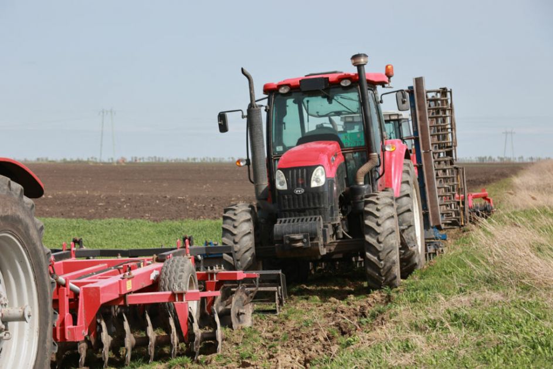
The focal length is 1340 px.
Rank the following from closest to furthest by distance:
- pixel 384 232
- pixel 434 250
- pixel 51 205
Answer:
pixel 384 232, pixel 434 250, pixel 51 205

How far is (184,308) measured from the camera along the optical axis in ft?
34.1

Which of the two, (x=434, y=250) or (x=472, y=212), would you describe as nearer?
(x=434, y=250)

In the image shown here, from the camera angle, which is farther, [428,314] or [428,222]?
[428,222]

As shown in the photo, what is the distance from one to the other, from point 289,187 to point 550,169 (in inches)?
2242

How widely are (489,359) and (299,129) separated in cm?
821

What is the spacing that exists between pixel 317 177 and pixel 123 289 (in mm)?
5653

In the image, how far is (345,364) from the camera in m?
9.37

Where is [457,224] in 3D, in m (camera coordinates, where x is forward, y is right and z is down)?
(24.75, 3.34, 0.75)

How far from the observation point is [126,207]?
162 ft

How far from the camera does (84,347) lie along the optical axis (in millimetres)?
9812

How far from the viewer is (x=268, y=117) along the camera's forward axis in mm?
16812

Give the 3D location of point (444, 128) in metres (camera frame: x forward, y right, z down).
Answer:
(24.06, 3.01, -1.01)

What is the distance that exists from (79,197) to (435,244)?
127 ft

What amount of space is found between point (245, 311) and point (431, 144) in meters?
10.6

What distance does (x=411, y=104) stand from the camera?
21797 millimetres

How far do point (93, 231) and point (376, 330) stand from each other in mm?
22366

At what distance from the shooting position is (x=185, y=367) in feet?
33.4

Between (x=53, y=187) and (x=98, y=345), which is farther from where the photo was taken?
(x=53, y=187)

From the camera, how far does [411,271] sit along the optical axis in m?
17.3

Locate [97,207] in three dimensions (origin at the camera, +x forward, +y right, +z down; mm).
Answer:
(49937, -6654, 851)

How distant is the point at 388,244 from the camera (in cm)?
1497

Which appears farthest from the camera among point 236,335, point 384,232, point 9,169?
point 384,232
